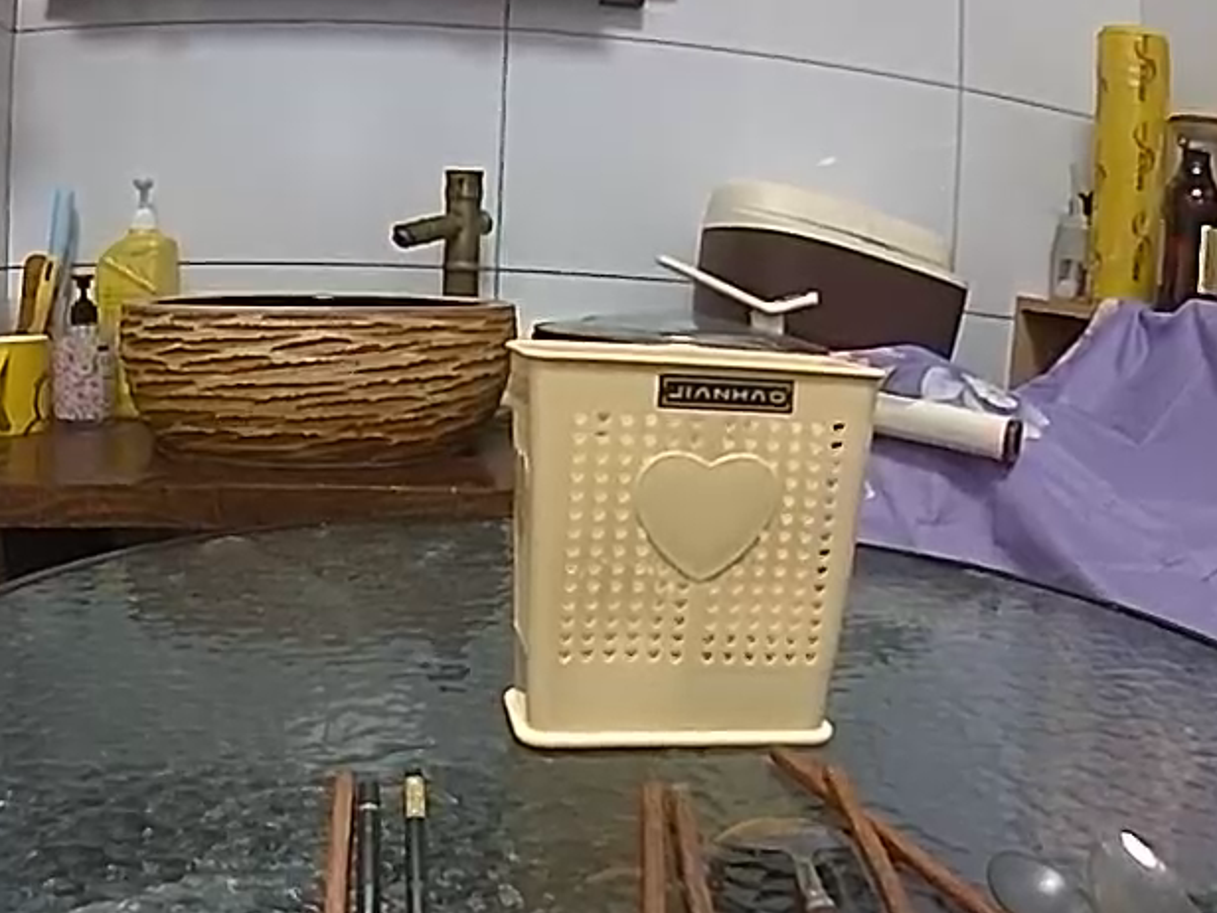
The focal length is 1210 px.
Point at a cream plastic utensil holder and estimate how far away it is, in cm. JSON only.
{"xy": [690, 483], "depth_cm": 45.5}
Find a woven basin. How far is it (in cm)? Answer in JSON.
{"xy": [283, 374], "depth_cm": 101.3}
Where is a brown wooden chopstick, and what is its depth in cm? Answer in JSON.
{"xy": [338, 821], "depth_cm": 40.9}
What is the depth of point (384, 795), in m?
0.44
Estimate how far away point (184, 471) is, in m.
1.05
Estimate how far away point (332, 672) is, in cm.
57.6
